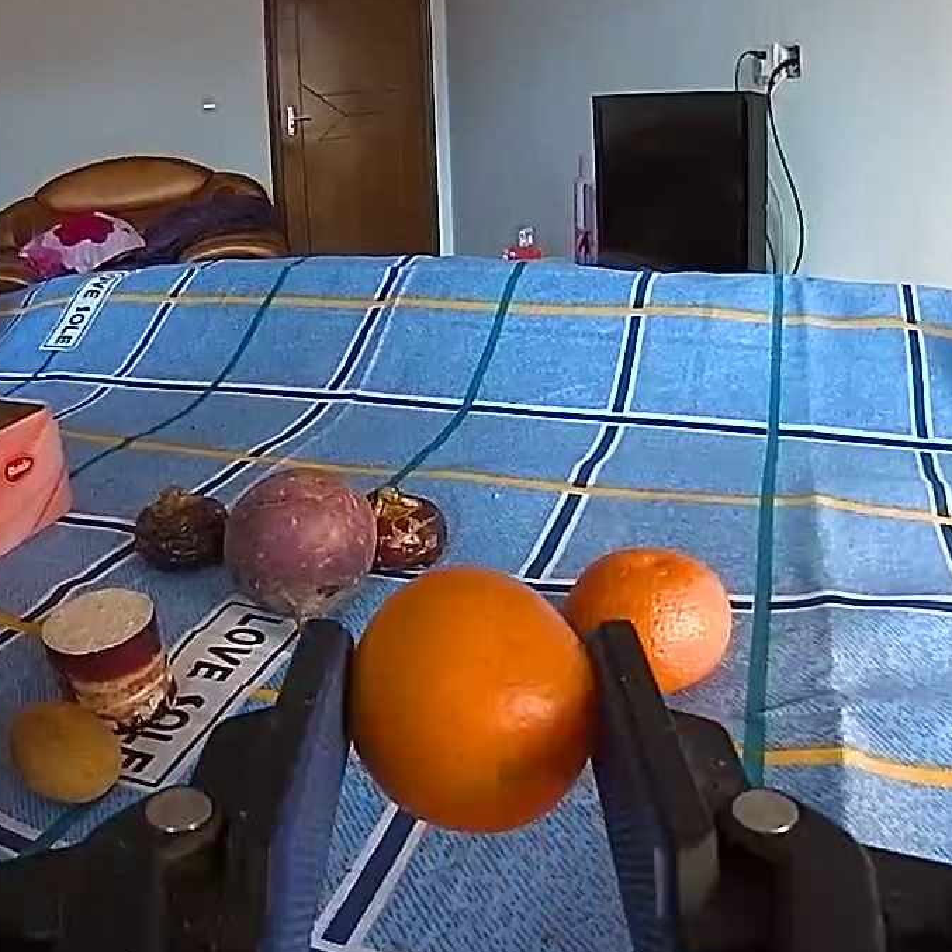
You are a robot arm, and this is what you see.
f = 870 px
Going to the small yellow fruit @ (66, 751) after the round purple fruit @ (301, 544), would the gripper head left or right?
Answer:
left
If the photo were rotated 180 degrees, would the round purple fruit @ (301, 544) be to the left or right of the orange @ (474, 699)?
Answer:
right
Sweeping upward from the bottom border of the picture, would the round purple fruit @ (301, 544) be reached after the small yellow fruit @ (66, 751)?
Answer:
yes
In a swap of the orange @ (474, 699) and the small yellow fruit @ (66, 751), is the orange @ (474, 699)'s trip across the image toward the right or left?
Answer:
left
